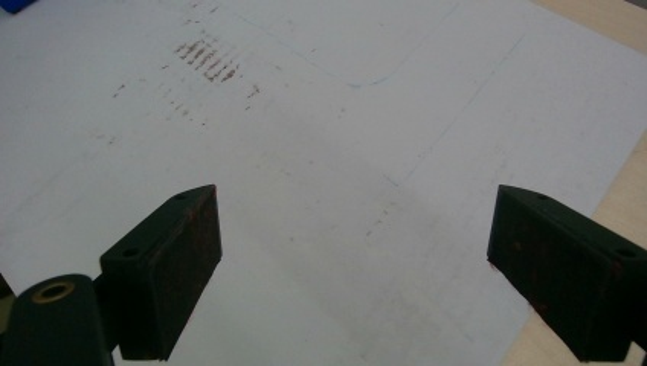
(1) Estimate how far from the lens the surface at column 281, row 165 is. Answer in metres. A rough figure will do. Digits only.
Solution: 0.26
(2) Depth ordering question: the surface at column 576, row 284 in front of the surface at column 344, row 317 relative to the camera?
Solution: yep
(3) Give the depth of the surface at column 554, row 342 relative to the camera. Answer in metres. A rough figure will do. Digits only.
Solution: 0.20
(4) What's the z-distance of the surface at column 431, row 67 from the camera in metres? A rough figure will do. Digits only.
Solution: 0.29
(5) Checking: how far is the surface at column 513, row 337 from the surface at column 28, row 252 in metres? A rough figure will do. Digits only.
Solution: 0.34
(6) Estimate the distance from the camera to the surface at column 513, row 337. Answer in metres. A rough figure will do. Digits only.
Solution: 0.20
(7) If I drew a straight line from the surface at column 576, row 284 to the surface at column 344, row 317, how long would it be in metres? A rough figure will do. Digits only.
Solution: 0.17
